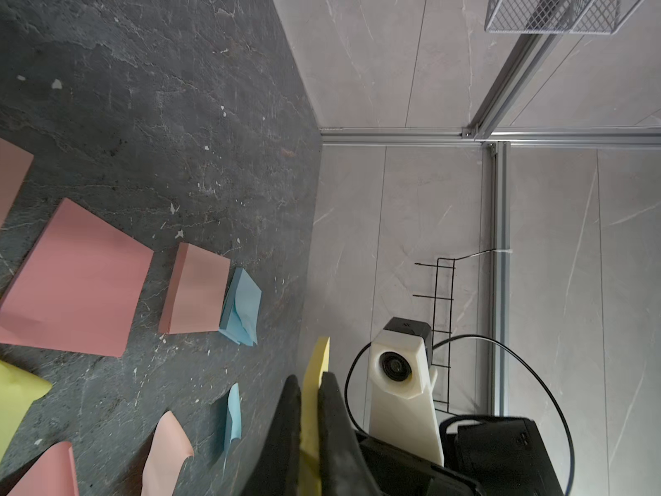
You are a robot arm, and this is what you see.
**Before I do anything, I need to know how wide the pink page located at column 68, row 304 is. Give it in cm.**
7.3cm

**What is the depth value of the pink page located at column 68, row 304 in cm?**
16.4cm

